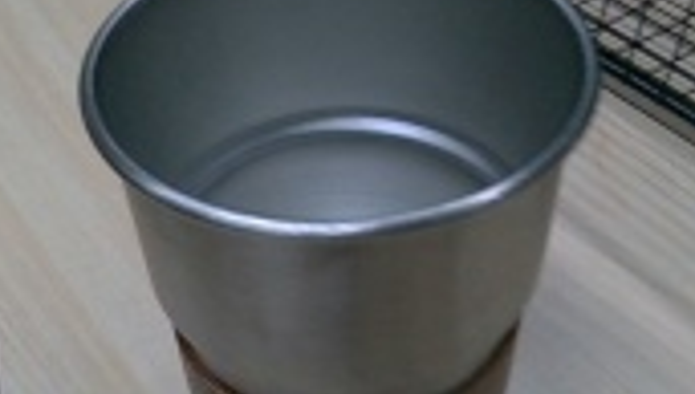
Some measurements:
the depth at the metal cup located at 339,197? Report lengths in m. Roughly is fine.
0.18
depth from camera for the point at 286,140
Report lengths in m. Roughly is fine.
0.19
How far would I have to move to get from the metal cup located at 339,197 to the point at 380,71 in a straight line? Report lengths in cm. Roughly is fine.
3
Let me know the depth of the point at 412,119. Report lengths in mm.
188
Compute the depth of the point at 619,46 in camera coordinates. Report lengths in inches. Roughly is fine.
11
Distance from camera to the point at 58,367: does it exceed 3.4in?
yes
